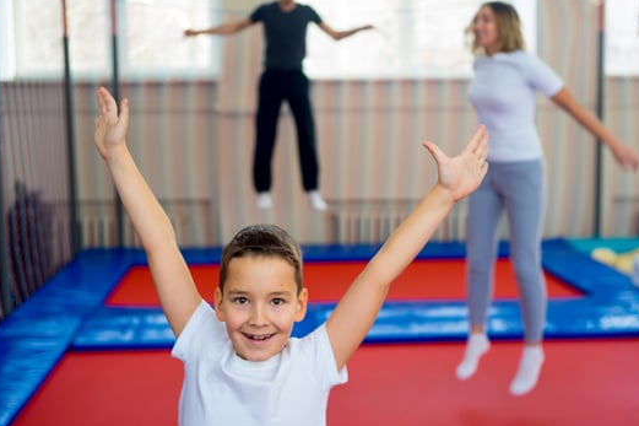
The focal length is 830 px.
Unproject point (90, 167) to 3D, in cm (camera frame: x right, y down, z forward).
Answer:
(-146, -29, 533)

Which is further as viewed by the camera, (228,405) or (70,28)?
(70,28)

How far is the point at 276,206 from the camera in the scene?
17.8ft

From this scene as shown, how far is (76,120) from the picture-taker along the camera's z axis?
5309mm

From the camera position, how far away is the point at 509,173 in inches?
98.1

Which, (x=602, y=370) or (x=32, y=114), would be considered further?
(x=32, y=114)

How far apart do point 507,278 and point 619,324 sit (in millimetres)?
1195

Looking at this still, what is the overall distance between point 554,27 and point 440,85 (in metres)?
0.81

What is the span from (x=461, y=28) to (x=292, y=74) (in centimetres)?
137

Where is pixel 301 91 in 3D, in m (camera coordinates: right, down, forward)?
(-0.10, -0.66, 4.55)

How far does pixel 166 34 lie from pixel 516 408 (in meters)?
3.59

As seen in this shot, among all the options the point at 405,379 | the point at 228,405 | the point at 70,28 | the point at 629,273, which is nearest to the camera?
the point at 228,405

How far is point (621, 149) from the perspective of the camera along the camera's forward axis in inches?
95.5

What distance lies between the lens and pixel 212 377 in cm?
106

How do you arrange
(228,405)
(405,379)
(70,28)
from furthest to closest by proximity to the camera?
(70,28) > (405,379) > (228,405)

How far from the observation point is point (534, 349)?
8.58 ft

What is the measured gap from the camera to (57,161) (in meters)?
4.91

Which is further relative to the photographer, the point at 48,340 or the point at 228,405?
the point at 48,340

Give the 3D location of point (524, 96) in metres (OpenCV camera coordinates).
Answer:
(0.62, -0.35, 2.52)

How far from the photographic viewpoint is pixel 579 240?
537 centimetres

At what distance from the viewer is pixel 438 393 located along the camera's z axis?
8.78 feet

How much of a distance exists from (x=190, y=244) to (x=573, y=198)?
8.43 ft

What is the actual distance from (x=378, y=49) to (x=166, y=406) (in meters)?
3.29
